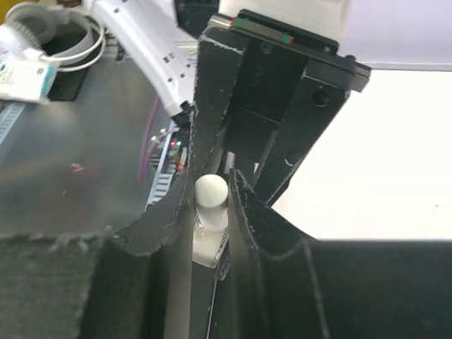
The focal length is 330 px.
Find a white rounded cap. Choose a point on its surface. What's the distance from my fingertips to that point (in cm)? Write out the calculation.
Where the fingertips would meet: at (211, 178), depth ≈ 14.9 cm
White rounded cap: at (210, 186), depth ≈ 13.8 cm
Ahead = object depth - fingertip depth = 13.8 - 14.9 = -1.1 cm
Right of the fingertips ≈ 0.0 cm
Down from the fingertips ≈ 0.2 cm
Straight-line distance = √(ahead² + right² + down²) = √((-1.1)² + 0.0² + 0.2²) = 1.1 cm
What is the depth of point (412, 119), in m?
0.582
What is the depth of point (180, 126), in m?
0.481
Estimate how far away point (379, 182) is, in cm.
51.5
